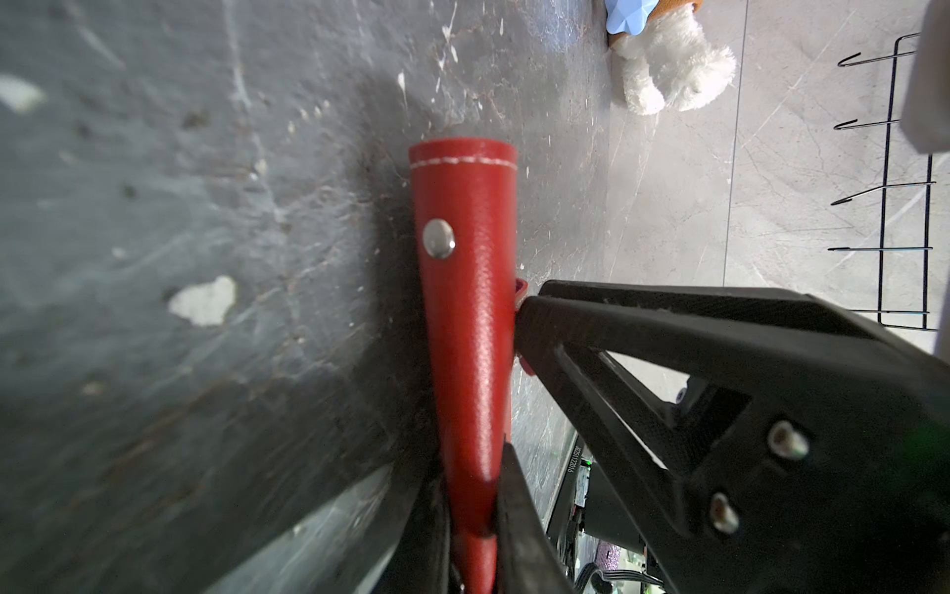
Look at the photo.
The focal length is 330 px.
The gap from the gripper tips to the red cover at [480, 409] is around 0.036 m.
